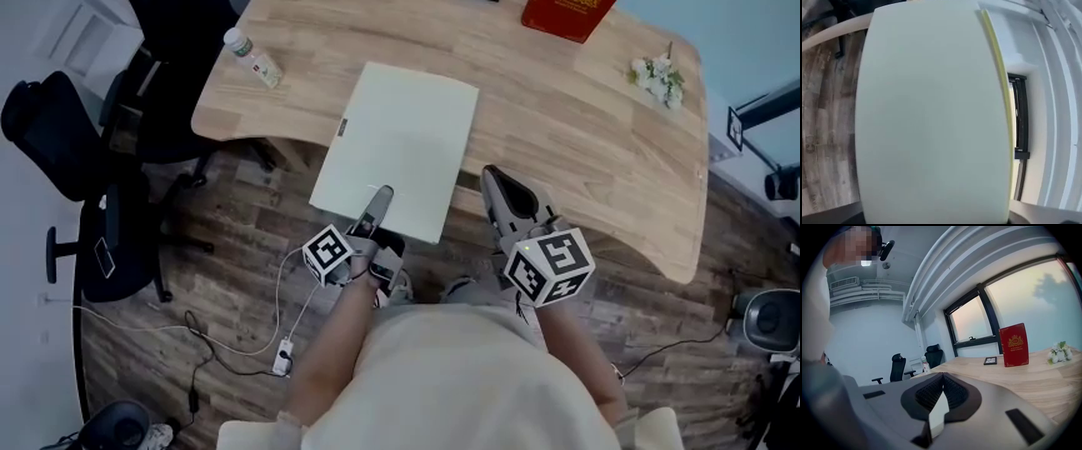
- the folder near 935,133 z distance from camera: 0.058 metres
- farther target (the spot at pixel 846,133, the spot at pixel 862,44): the spot at pixel 862,44
- range to the spot at pixel 843,159: 0.722 metres
- the spot at pixel 1027,163 depth (from camera): 1.051 metres
